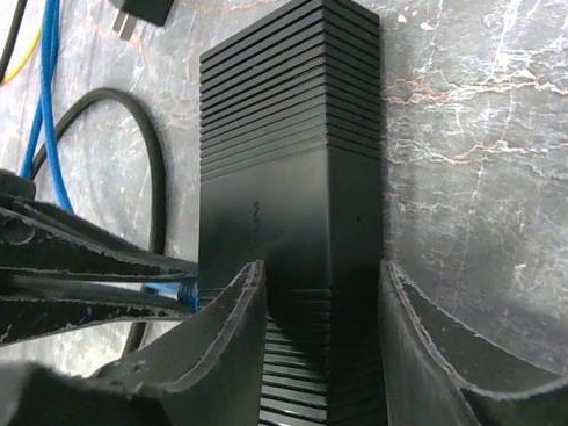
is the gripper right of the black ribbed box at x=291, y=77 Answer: Yes
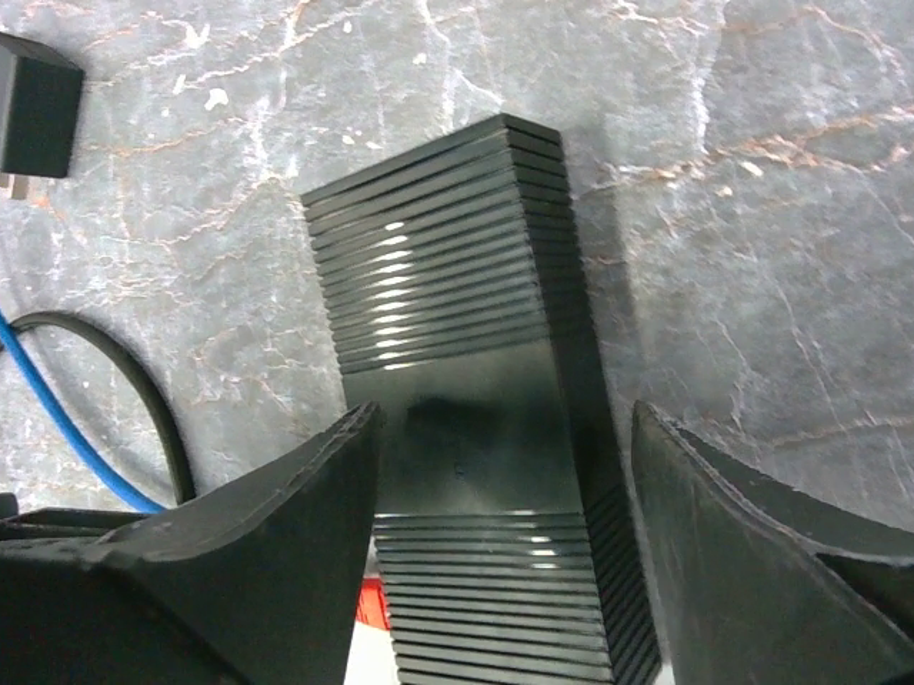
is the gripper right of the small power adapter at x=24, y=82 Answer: Yes
